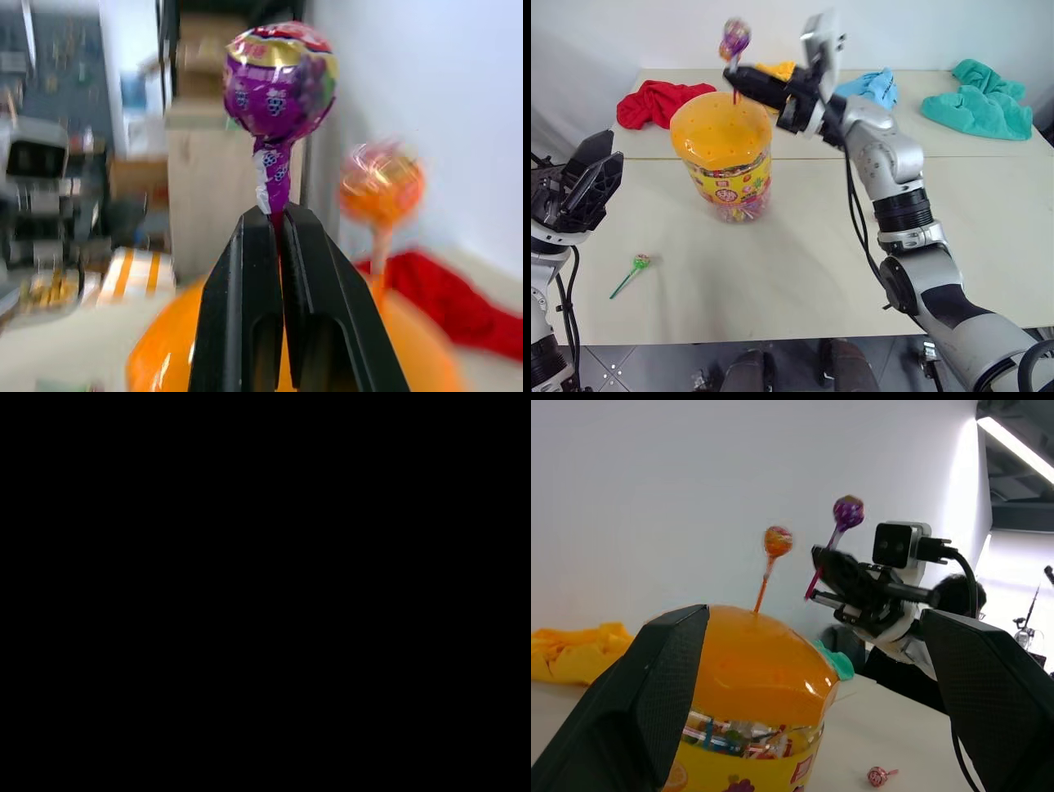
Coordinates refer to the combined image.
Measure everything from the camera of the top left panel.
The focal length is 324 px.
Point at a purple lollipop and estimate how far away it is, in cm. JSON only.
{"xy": [280, 77], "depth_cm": 7.9}
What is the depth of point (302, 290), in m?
0.062
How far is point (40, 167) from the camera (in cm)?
23.1
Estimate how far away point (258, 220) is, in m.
0.082
